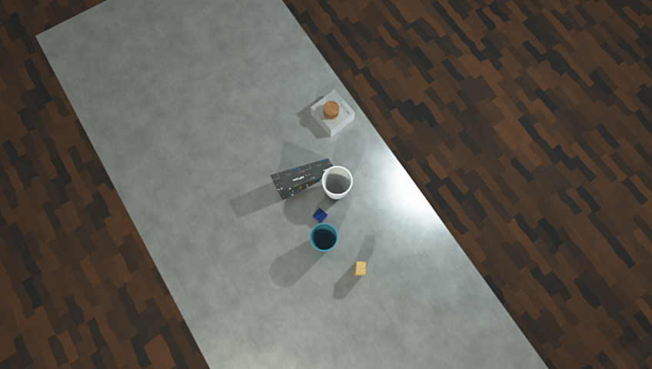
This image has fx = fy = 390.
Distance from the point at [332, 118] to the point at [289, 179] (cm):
22.9
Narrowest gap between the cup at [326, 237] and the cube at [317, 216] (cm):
2.3
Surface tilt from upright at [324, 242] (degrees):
90
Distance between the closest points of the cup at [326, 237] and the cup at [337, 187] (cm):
7.7
